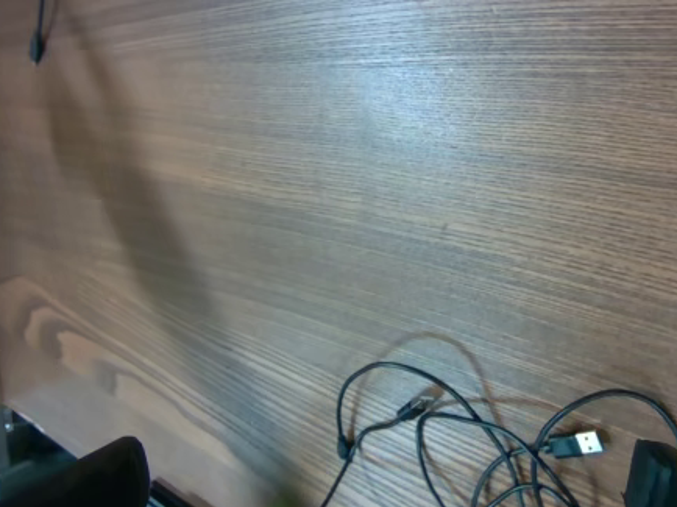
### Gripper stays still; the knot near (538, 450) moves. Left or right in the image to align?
left

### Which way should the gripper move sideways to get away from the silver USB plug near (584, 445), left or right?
left

